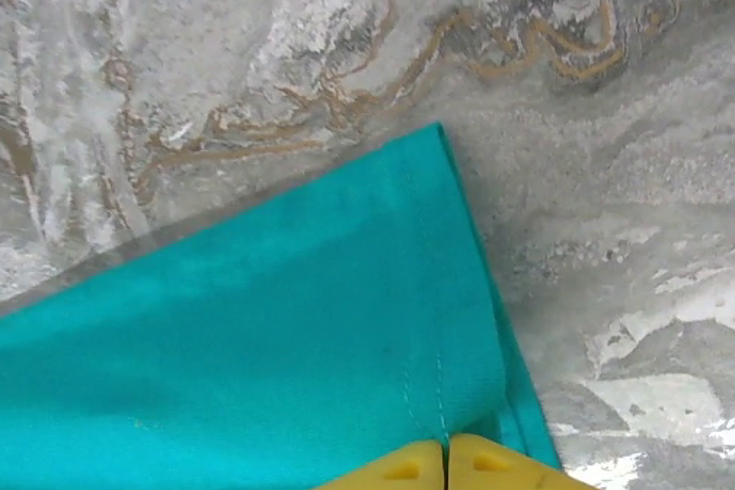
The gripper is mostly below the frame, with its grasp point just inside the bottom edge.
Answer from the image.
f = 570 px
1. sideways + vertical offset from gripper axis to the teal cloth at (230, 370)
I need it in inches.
left 2.6, down 1.4
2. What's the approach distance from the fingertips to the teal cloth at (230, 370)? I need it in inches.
2.9
